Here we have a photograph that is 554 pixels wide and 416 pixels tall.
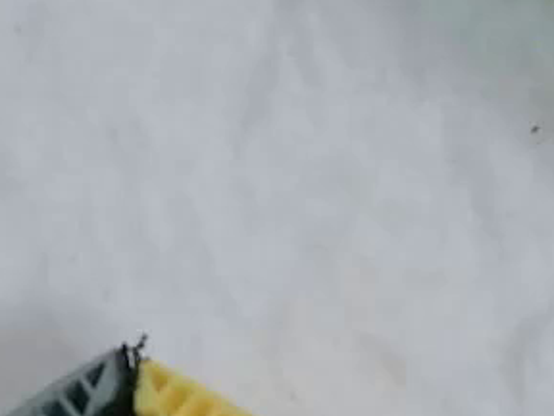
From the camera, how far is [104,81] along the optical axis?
0.146 metres

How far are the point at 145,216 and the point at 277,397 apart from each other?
0.036 metres

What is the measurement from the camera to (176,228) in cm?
14.1

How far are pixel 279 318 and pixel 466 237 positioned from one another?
0.107 ft

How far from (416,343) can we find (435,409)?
0.034 ft

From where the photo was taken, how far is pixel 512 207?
0.471ft

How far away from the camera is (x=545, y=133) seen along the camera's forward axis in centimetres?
14.6

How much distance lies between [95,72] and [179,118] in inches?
0.66

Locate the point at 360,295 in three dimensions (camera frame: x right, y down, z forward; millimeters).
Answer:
(13, 14, 140)

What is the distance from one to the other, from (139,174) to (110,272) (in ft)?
0.056

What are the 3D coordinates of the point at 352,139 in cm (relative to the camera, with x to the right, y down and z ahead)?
(1.2, -1.1, 14.5)

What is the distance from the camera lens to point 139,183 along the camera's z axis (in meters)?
0.143

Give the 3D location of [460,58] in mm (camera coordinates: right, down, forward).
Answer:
(30, -24, 148)

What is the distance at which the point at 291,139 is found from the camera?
145mm

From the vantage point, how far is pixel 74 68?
146mm

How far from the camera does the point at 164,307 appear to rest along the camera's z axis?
0.139 m

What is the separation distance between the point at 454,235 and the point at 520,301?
14mm

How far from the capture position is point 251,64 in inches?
5.78
